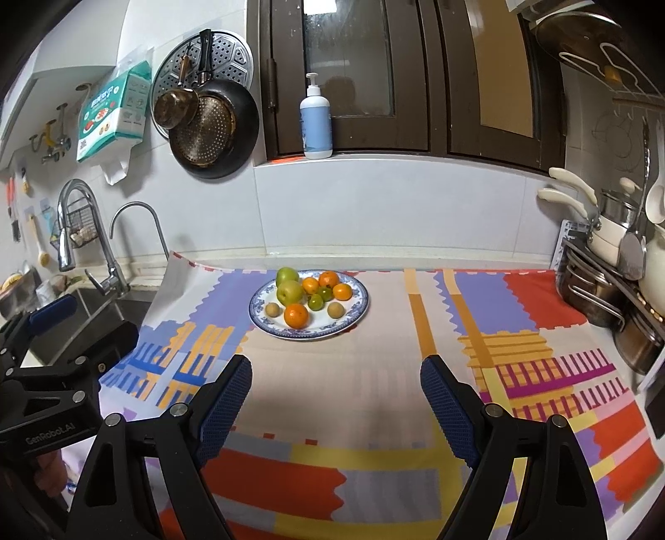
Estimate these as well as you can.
Question: Looking at this photo, what's the depth of point column 372, row 391? I need it in millimeters.
Answer: 302 millimetres.

Question: What is the direct line distance between point column 335, row 252 and point column 372, row 391? I need it in millimeters.
Answer: 331 millimetres.

Question: Depth reading at point column 335, row 252? I need it in millimeters.
Answer: 557 millimetres.

Question: Need the closer of point column 398, row 384 and point column 198, row 177 to the camera.
Answer: Point column 398, row 384.

Question: Point column 198, row 177 from point column 398, row 384, distance? I need it in millimeters.
Answer: 577 millimetres.

Question: How far off is point column 197, row 237 from point column 235, row 174? I need it in millimeters.
Answer: 200 millimetres.

Question: Checking: how far is point column 197, row 237 from my camera right now? I need it in millimeters.
Answer: 574 millimetres.

Question: Out of point column 355, row 460 and point column 235, row 174, which is closer in?
Answer: Point column 355, row 460.

